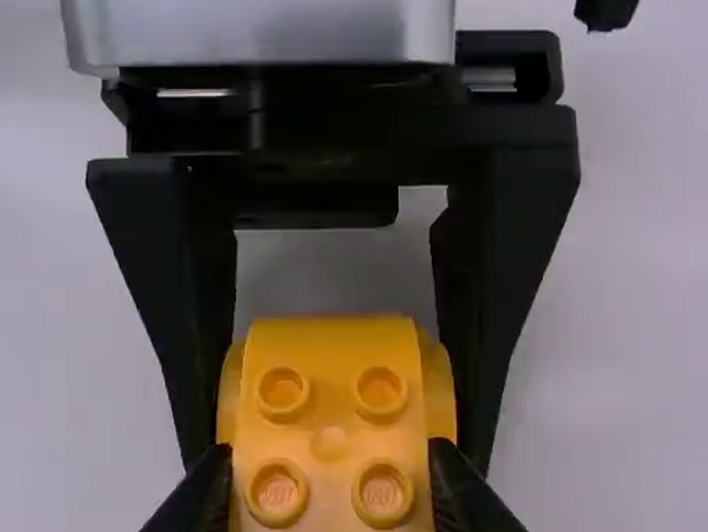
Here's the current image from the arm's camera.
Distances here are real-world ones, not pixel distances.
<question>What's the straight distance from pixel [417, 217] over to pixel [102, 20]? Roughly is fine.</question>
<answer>Roughly 5 inches in a straight line.</answer>
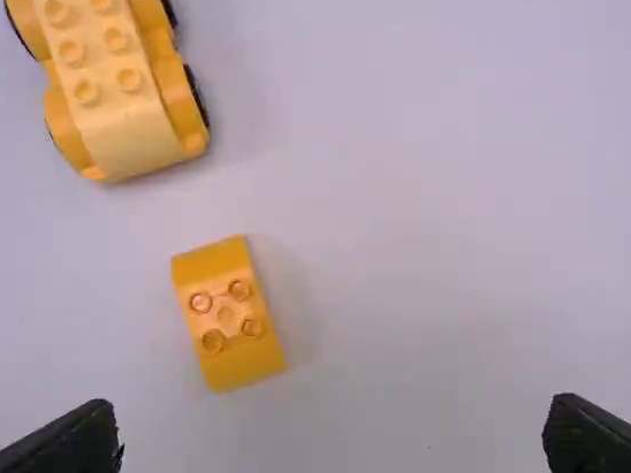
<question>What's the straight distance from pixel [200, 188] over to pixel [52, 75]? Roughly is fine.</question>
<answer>Roughly 3 inches in a straight line.</answer>
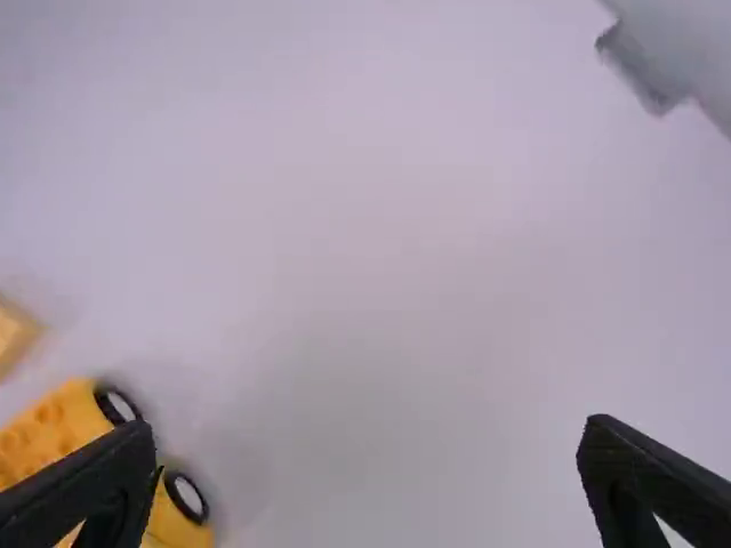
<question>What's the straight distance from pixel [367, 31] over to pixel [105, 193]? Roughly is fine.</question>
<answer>Roughly 7 inches in a straight line.</answer>
